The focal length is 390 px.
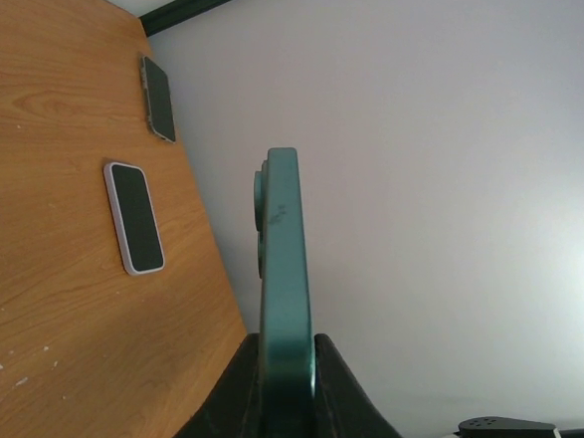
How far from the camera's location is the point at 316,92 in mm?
731

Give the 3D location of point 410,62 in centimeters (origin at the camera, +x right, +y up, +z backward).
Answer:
(21.1, 27.9, -69.4)

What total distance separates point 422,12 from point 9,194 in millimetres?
677

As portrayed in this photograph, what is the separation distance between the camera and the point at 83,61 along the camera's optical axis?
0.51m

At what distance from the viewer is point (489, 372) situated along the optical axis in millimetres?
779

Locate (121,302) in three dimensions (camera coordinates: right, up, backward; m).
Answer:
(-0.207, -0.101, -0.465)

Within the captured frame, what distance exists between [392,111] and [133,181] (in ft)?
1.53

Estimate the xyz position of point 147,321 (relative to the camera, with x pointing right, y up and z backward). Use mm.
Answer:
(-189, -134, -504)

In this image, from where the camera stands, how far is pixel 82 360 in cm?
38.8

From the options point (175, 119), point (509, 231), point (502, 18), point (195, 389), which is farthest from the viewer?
point (175, 119)

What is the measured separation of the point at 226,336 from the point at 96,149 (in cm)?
39.3

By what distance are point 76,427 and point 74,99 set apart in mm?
373

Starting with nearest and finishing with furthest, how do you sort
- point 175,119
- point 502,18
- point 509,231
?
point 502,18 → point 509,231 → point 175,119

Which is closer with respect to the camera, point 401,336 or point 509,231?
point 509,231

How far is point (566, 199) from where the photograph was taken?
2.274 feet

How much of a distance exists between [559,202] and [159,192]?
689mm

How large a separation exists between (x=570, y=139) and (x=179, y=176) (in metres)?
0.68

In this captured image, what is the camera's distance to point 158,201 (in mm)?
602

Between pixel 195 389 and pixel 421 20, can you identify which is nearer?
pixel 195 389

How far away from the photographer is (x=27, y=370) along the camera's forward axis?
0.33 m

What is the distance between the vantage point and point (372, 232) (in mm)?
766

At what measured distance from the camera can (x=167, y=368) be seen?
518 millimetres

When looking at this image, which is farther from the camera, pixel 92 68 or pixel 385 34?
pixel 385 34
